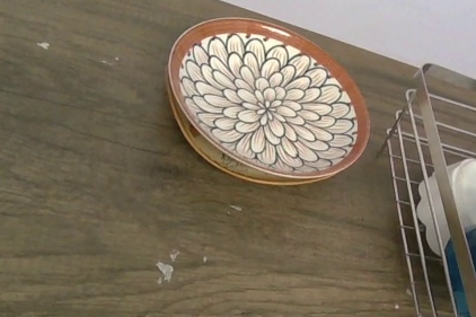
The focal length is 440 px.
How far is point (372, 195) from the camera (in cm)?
47.6
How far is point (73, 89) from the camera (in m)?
0.40
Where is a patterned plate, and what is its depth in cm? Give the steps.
Pixel: (257, 88)
Edge pixels: (172, 50), (364, 146)
Size in pixels = √((364 − 172)² + (146 − 50)²) = 215 px
Physical size ≈ 20.3 cm
Distance = focal length × physical size ÷ size in pixels = 440 × 20.3 ÷ 215 = 41.5 cm
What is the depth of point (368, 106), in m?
0.56
